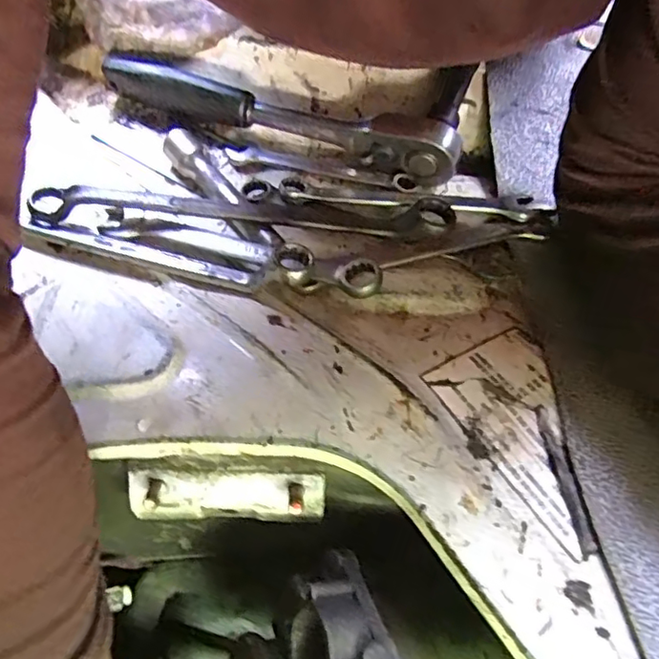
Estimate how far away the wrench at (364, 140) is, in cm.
41.2
